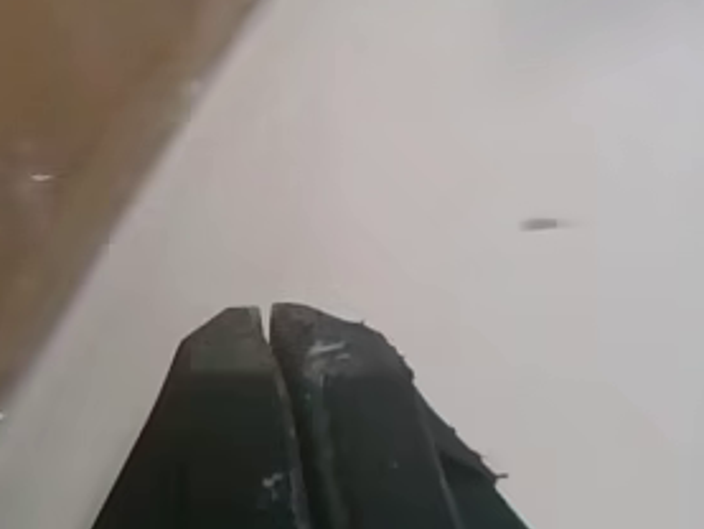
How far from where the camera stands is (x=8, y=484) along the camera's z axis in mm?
108

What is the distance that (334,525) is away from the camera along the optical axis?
64 mm

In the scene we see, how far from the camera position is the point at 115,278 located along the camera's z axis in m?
0.134

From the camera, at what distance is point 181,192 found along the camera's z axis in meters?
0.147

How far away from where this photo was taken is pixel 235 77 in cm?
16.5

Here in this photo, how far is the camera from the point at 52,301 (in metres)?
0.125
